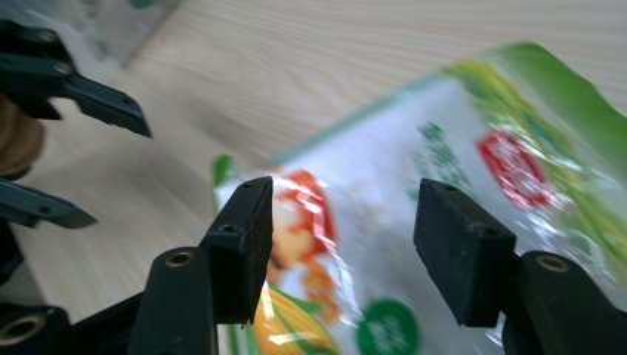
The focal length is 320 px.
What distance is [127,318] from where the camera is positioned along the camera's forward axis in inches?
2.48

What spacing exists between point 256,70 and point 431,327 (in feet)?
0.758

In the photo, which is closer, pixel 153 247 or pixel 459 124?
pixel 459 124

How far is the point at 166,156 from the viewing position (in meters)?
0.270

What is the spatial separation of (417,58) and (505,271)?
0.175 m

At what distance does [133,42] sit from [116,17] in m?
0.031

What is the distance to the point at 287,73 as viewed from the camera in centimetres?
25.4

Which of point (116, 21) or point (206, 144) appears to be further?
point (116, 21)

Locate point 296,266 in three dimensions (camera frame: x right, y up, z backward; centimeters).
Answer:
(-0.6, -3.5, -12.6)

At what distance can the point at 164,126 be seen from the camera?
0.289 metres

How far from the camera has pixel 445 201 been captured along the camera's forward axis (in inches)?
3.33

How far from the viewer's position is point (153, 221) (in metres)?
0.244

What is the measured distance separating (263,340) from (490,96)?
5.95 inches

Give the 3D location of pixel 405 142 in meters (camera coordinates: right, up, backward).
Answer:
(0.044, 0.017, -0.150)

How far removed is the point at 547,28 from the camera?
183mm

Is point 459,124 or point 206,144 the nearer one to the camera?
point 459,124

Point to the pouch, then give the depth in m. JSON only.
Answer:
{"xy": [382, 225], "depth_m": 0.133}

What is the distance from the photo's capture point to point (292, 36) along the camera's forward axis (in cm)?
27.2
